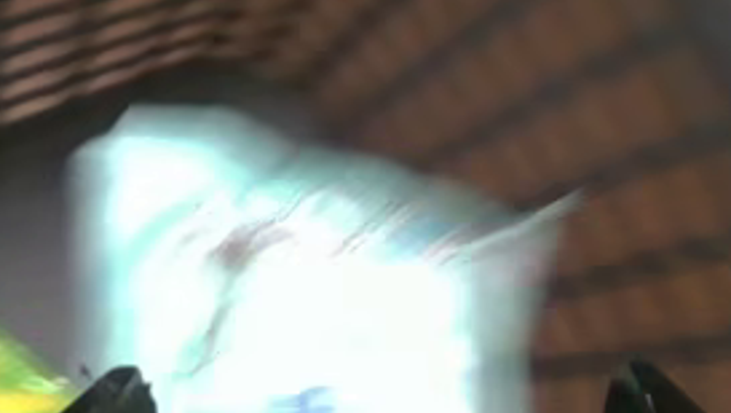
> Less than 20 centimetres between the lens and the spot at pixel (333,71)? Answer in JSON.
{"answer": false}
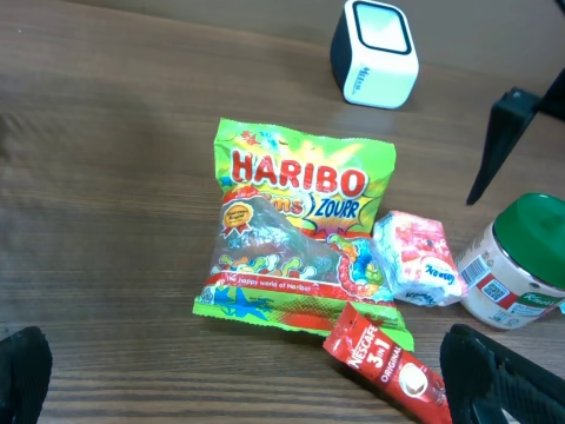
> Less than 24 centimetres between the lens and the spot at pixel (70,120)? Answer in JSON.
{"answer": false}
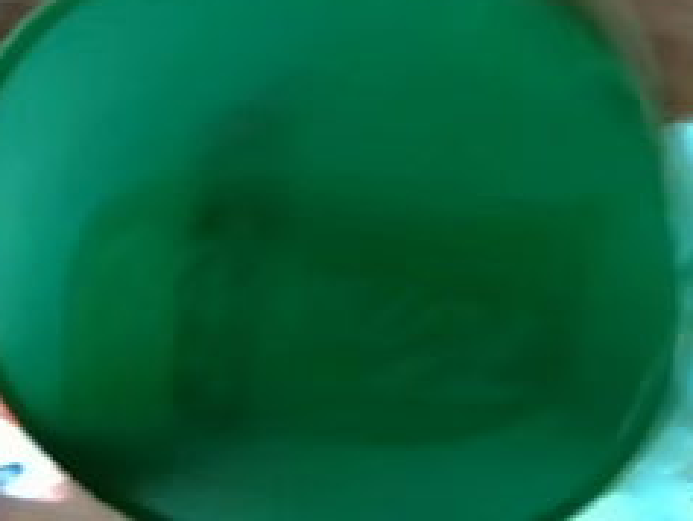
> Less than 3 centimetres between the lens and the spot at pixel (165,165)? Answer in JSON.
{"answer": false}
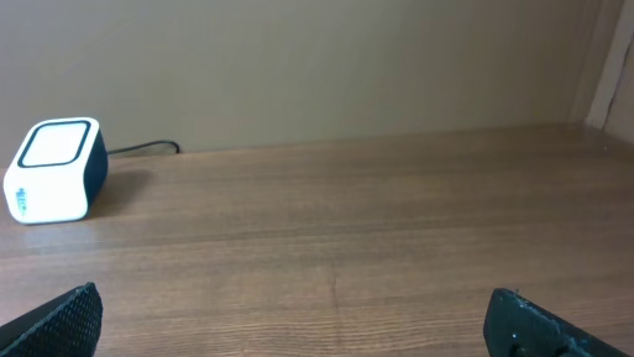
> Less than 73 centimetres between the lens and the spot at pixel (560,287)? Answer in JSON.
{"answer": true}
